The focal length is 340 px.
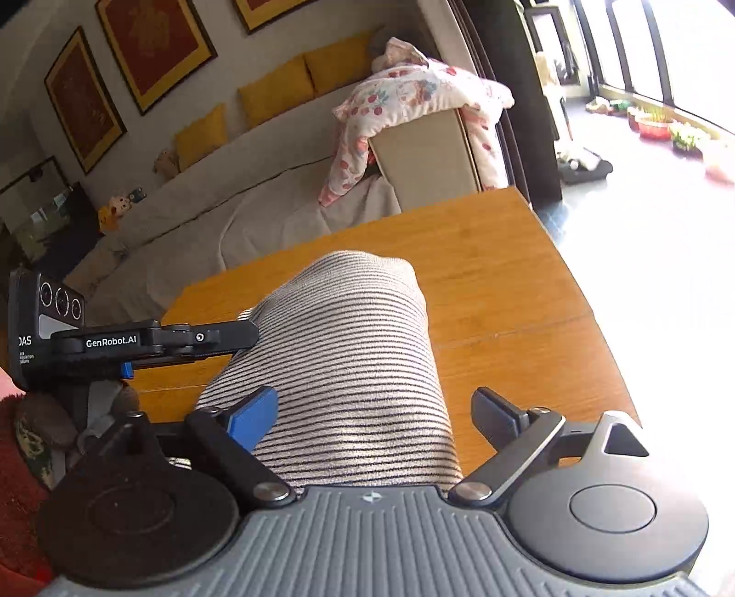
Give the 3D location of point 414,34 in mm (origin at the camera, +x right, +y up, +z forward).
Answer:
(162, 1071, 1000)

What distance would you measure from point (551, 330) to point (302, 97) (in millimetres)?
1618

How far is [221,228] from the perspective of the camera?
3.792ft

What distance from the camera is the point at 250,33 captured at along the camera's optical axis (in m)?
1.23

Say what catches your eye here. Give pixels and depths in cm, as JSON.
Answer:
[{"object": "wooden counter", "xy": [506, 285], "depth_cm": 27.4}, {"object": "striped knit garment", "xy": [340, 368], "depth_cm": 16.2}]

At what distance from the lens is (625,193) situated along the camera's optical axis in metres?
1.23

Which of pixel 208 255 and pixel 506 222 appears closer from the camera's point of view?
pixel 506 222

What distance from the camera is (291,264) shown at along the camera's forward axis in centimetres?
46.5

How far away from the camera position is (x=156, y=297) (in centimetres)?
128.3

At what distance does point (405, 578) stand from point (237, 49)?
2.01 m

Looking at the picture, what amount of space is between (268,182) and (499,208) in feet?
3.91

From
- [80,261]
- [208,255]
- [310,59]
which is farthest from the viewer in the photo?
[80,261]

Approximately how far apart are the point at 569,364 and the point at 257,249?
102.2 centimetres

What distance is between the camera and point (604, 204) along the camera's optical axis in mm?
1223

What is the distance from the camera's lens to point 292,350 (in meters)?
0.18

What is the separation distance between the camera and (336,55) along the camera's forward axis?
123.2cm

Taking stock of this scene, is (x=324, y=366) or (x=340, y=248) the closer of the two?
(x=324, y=366)

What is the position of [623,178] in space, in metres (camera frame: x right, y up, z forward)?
(1.308, 0.688, 1.328)
